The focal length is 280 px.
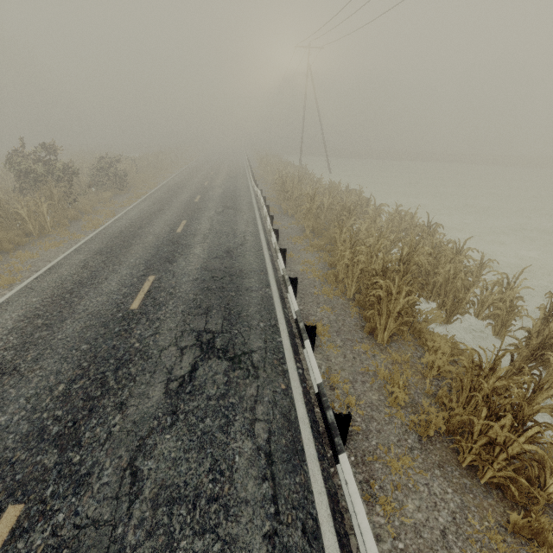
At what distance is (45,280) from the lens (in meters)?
8.22

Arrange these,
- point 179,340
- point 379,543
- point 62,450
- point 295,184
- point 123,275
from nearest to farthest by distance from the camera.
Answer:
1. point 379,543
2. point 62,450
3. point 179,340
4. point 123,275
5. point 295,184

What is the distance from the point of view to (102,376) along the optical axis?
4996 mm

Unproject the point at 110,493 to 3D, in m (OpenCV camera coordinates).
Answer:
(-2.05, 2.68, 3.41)

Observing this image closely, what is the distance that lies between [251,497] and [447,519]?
248 cm

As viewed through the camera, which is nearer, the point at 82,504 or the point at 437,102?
the point at 82,504

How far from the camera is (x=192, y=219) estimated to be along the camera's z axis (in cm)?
1379

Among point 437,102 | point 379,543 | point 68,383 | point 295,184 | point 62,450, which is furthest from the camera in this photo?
point 437,102

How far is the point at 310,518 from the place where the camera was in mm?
3324

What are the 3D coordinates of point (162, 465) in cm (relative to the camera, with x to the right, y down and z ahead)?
(-153, 254, 373)

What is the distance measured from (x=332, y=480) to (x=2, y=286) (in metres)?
10.3

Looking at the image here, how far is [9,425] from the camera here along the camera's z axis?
4148 mm

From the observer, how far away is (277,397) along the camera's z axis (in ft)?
15.8

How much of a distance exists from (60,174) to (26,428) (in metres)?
14.8

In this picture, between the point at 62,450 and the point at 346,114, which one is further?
the point at 346,114

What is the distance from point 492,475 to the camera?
3.68 m

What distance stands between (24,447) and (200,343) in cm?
294

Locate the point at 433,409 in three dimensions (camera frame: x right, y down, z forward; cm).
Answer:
(241, 205, 425)

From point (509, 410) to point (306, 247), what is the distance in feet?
28.1

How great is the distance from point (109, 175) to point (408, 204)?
73.7ft

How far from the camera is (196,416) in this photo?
4391 millimetres

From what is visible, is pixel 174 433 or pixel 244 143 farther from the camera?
pixel 244 143
